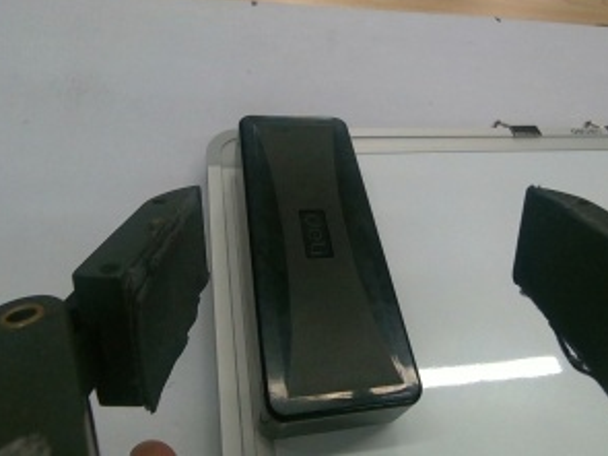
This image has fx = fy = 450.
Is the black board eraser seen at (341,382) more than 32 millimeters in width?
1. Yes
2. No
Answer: 1.
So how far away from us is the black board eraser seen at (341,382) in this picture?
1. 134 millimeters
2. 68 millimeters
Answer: 1.
